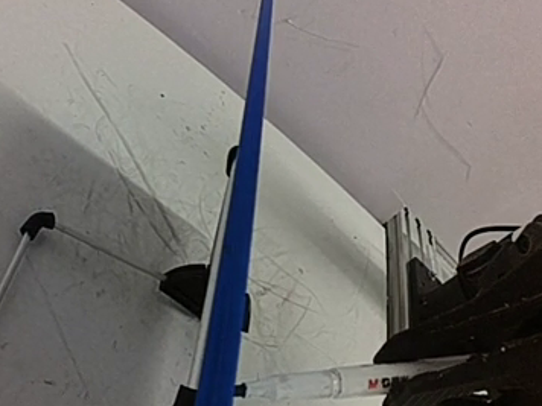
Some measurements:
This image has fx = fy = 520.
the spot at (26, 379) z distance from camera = 24 centimetres
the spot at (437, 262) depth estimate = 72 centimetres
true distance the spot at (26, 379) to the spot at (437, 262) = 61 centimetres
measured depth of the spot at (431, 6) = 59 centimetres
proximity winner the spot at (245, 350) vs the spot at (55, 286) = The spot at (55, 286)
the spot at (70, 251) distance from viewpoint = 32 centimetres
